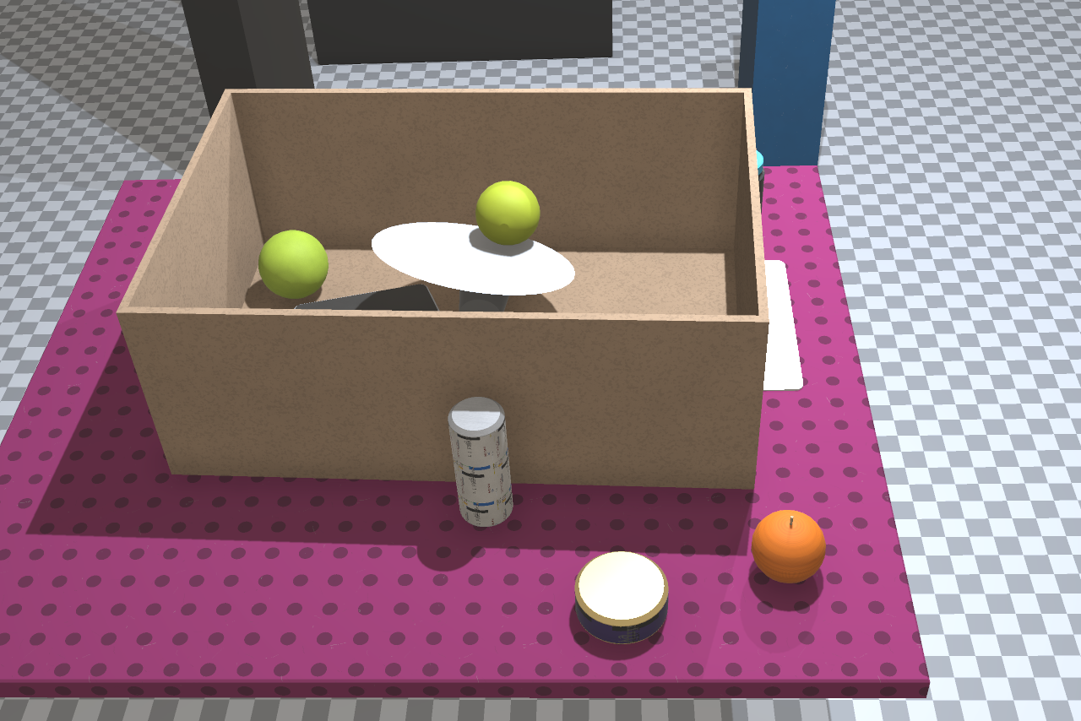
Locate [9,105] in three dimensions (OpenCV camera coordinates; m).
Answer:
(-1.296, -0.624, 3.219)

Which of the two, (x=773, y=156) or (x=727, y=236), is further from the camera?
(x=773, y=156)

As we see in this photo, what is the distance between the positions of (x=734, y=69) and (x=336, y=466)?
6.944 ft

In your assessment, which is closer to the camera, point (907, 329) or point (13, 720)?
point (13, 720)

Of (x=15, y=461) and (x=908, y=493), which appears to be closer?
(x=15, y=461)

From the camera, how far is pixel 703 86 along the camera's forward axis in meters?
3.129

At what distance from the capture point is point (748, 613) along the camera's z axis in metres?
1.206

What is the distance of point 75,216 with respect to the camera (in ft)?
9.362

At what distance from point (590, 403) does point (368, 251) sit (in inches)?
19.46

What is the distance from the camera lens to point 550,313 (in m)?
1.194

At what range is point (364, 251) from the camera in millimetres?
1637

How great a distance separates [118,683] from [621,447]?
0.514 m

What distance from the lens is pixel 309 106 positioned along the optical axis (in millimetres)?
1517

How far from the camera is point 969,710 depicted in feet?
6.074

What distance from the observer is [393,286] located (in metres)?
1.582

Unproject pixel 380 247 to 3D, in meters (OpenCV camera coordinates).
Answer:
(-0.173, -0.122, 1.424)

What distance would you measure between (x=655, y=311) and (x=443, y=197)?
11.55 inches
